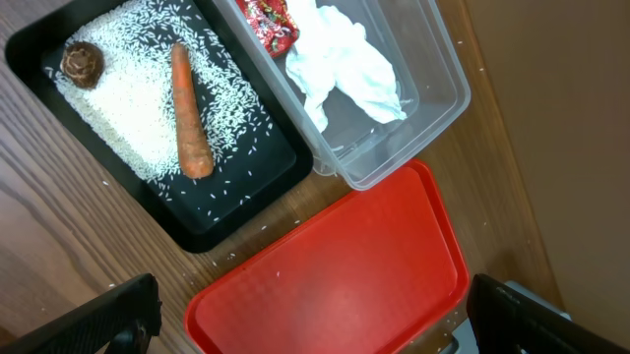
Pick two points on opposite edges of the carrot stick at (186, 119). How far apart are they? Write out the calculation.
Real size ≈ 13.2 cm
Endpoints: (171, 56), (200, 177)
Size in pixels = √((200 − 171)² + (177 − 56)²) = 124 px
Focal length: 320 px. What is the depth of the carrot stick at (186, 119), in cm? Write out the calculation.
Distance = focal length × real size ÷ size in pixels = 320 × 13.2 ÷ 124 = 34.1 cm
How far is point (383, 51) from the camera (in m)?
0.432
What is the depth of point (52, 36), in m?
0.306
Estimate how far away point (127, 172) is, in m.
0.352
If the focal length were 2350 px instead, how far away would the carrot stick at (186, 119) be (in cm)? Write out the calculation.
Distance = focal length × real size ÷ size in pixels = 2350 × 13.2 ÷ 124 = 250.2 cm
